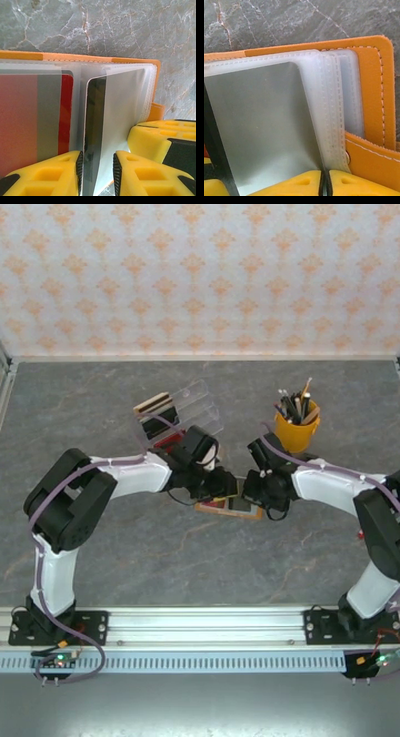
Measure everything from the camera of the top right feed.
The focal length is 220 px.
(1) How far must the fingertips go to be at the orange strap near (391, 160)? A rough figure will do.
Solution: Approximately 3 cm.
